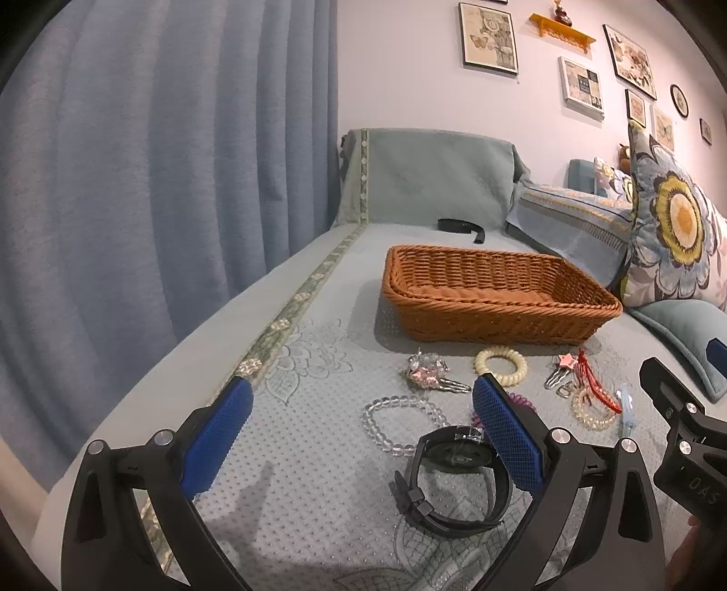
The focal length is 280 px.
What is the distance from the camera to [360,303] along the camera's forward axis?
38.7 centimetres

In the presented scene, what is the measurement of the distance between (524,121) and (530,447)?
1.603m

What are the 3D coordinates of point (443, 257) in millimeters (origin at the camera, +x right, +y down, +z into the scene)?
(121, -66, 406)

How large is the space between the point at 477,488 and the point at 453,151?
1257mm

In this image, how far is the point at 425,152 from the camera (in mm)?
1086

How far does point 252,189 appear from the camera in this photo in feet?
1.936

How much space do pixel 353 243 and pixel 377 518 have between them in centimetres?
69.5

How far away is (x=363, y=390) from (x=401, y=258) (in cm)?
22.5

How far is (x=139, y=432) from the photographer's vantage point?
0.563 ft

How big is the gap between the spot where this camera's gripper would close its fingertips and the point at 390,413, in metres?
0.094

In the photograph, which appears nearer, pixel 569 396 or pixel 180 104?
pixel 569 396

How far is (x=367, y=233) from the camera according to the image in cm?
91.9

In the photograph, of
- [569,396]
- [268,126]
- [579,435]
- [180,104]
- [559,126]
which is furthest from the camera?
[559,126]

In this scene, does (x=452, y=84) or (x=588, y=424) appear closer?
(x=588, y=424)

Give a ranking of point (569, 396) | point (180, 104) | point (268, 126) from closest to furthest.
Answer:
point (569, 396) → point (180, 104) → point (268, 126)

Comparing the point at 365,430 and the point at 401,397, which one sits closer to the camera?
the point at 365,430

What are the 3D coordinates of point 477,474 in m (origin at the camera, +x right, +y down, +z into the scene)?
(0.076, 0.115, 0.148)

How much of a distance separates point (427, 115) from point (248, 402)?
57.39 inches

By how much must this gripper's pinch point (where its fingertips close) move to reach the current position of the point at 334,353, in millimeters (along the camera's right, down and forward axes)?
(-29, 19, 152)

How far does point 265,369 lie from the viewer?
0.848 ft

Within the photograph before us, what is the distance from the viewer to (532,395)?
0.208 m

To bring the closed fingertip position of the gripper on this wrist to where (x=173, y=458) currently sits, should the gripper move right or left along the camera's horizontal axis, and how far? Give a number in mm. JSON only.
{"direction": "left", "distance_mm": 51}

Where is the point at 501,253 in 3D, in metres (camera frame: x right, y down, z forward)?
(0.215, -0.073, 0.393)

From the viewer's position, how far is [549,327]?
0.252 m

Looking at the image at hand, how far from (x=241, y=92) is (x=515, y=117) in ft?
4.285

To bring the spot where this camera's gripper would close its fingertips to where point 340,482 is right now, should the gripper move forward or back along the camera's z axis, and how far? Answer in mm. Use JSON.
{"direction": "forward", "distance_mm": 19}

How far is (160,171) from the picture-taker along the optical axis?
33.1 cm
